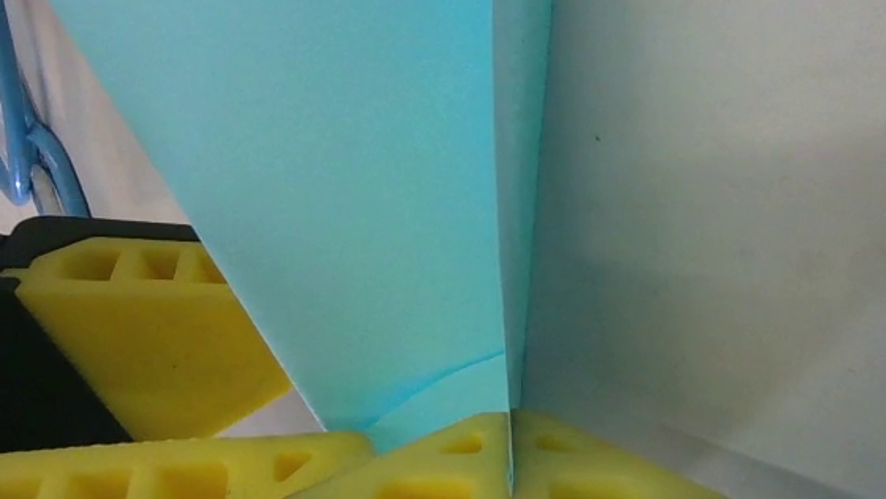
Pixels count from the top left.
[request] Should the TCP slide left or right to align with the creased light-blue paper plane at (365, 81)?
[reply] left
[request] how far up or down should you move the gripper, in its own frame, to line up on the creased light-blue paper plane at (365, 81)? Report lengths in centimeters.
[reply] up 4.7
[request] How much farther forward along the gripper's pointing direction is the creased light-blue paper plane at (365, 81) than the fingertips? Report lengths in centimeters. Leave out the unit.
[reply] 3.5
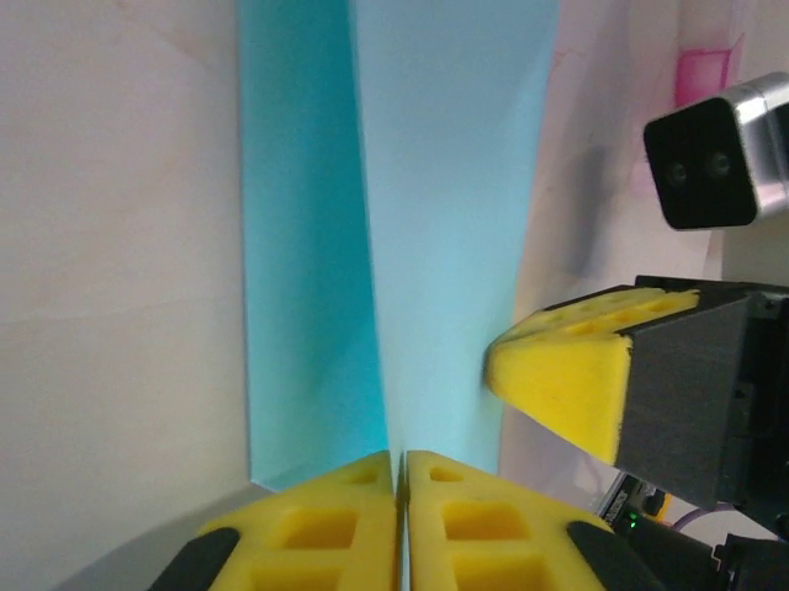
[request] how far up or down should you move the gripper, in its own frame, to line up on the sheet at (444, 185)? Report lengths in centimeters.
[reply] up 4.6
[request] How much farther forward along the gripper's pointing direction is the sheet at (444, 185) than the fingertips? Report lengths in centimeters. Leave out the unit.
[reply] 4.3
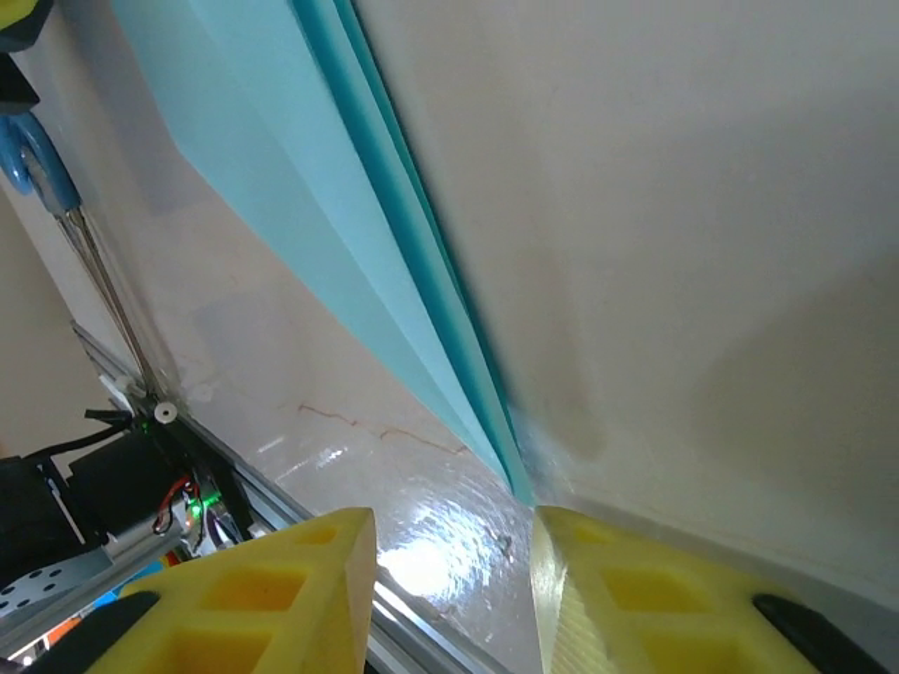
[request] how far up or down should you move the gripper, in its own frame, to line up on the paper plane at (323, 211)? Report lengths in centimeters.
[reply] up 4.5
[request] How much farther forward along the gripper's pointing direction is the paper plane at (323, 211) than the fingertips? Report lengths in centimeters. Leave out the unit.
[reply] 4.1
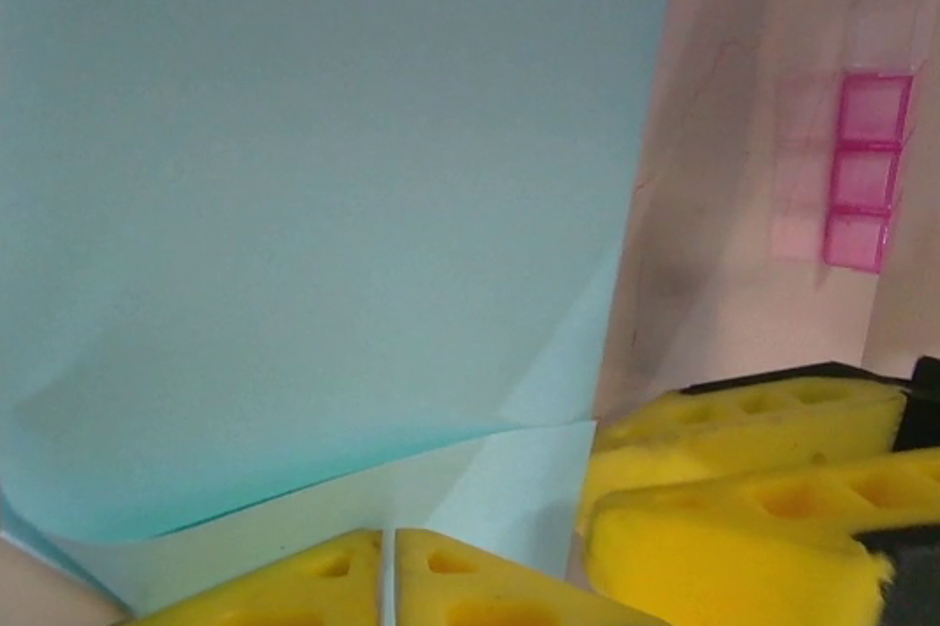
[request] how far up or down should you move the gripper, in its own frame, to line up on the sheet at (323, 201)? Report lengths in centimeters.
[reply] up 4.8
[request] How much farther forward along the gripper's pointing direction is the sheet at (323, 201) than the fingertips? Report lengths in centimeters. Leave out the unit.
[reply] 0.8
